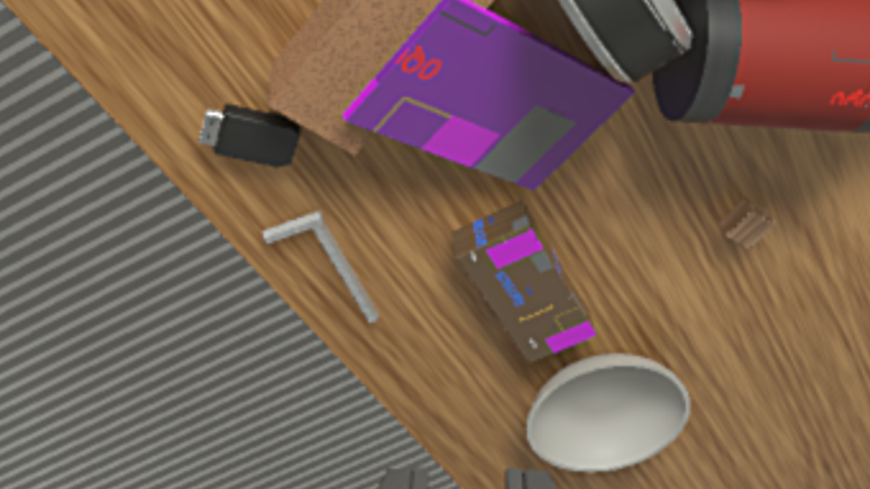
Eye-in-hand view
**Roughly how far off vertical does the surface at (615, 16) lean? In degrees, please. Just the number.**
78

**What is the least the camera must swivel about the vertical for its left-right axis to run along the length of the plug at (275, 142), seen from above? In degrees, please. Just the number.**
19

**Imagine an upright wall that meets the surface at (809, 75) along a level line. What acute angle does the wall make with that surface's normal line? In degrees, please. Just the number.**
14

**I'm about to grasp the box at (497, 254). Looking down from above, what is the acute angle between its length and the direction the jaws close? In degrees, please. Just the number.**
62

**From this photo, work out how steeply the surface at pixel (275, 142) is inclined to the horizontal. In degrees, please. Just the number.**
2

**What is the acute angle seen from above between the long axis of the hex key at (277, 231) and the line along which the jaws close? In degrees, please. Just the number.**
69

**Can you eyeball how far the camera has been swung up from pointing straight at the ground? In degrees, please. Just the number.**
41

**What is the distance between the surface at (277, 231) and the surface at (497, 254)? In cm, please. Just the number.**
11.8

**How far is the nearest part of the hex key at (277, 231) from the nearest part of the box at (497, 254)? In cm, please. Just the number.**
5.9

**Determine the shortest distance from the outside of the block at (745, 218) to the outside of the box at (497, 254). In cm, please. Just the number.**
9.0

